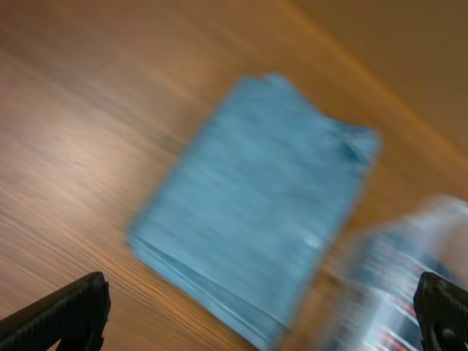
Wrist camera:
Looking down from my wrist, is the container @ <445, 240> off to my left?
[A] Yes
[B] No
B
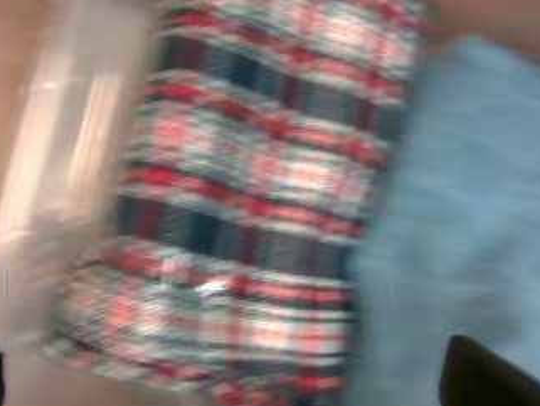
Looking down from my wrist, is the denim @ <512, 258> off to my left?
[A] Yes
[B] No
B
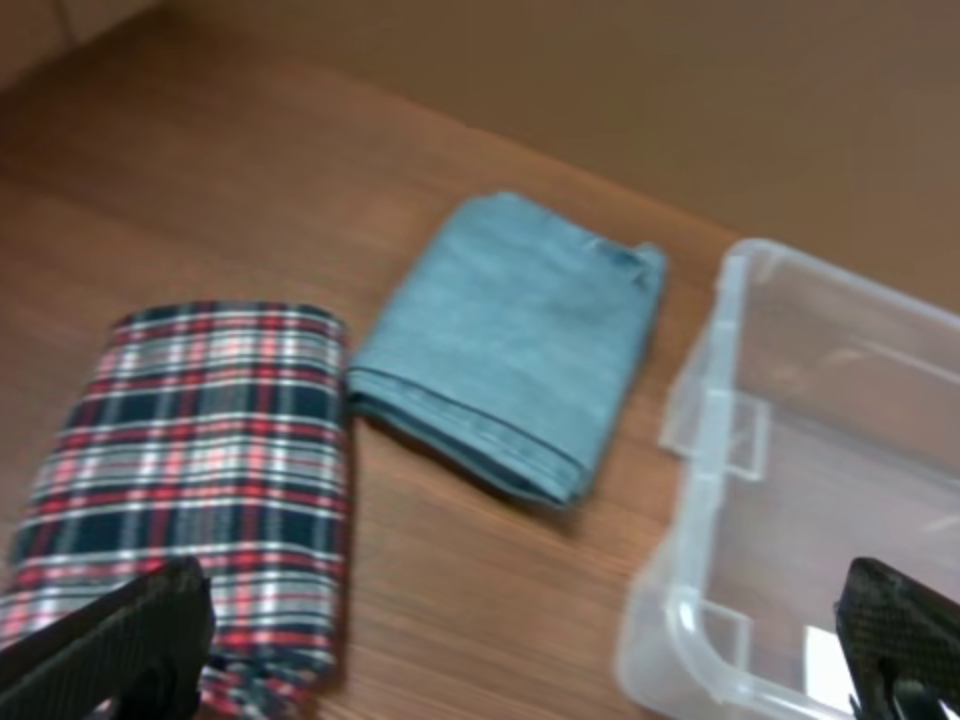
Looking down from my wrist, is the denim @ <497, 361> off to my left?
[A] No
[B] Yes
B
